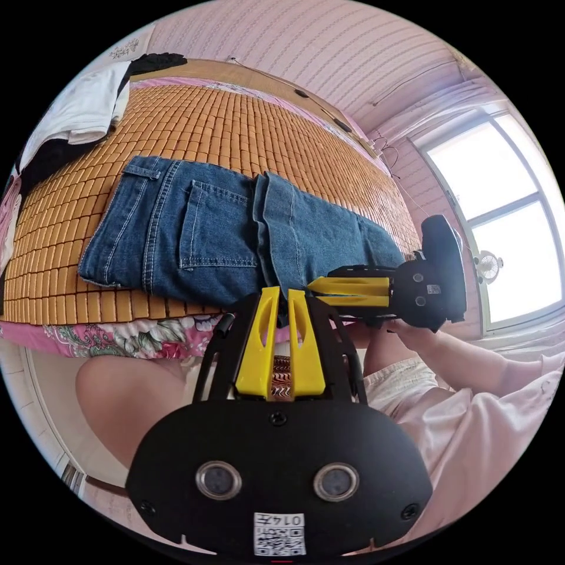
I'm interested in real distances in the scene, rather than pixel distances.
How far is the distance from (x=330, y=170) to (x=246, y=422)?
0.690 metres

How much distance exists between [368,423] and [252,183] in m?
0.352

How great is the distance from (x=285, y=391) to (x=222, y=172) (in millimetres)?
471

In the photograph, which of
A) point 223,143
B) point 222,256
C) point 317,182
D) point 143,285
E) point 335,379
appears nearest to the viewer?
point 335,379

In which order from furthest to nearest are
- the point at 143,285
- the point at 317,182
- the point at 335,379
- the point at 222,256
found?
the point at 317,182 > the point at 222,256 > the point at 143,285 > the point at 335,379

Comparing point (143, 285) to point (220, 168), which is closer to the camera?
point (143, 285)

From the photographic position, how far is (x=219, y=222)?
0.763ft

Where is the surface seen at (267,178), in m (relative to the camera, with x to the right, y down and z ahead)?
(-0.032, -0.210, 0.274)

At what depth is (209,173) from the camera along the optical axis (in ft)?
0.756

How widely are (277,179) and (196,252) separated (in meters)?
0.209

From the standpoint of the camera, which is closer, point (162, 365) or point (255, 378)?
point (255, 378)

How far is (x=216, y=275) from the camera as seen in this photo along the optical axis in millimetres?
214

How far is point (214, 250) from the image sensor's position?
21.7 cm

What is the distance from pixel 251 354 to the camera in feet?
0.244

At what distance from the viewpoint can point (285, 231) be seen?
0.276m

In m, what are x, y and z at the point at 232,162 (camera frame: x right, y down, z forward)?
(-0.119, -0.286, 0.303)

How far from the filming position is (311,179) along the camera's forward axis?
43.5cm

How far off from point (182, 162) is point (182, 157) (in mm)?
92

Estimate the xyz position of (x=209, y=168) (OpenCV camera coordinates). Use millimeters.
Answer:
(-132, -213, 232)

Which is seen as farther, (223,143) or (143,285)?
(223,143)

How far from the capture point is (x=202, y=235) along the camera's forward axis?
210mm

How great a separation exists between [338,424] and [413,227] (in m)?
1.409

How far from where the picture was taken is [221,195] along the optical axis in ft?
0.785
